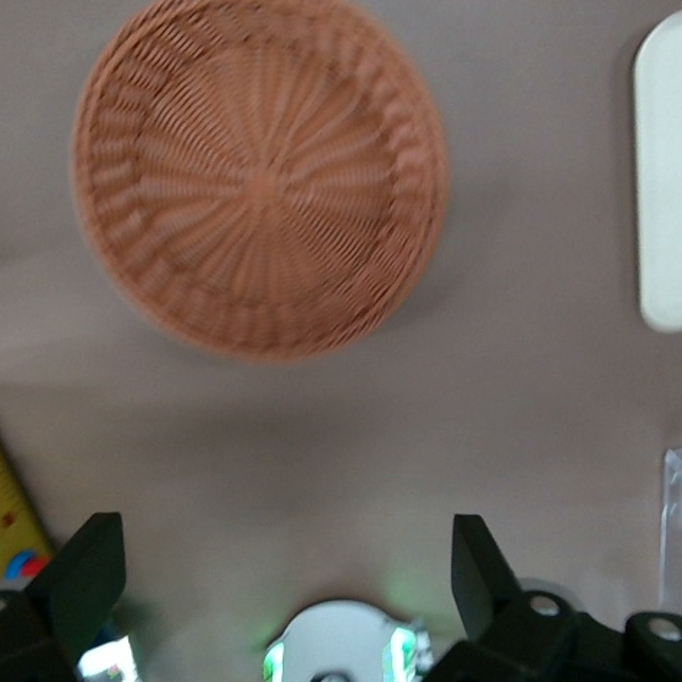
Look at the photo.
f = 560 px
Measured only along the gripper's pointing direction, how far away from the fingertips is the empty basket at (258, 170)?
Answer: 33.7 centimeters
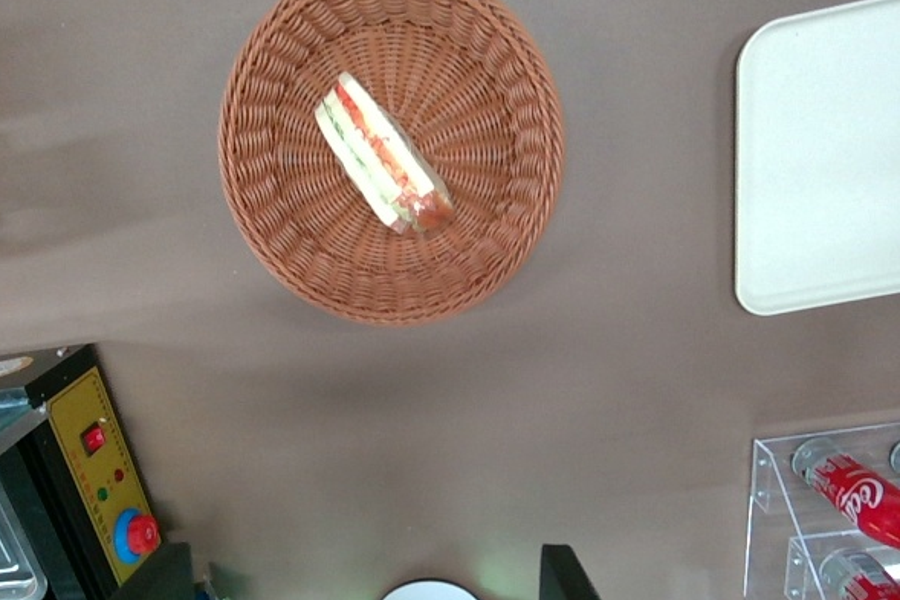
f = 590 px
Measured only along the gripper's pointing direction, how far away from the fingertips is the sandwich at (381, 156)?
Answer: 32.4 centimeters
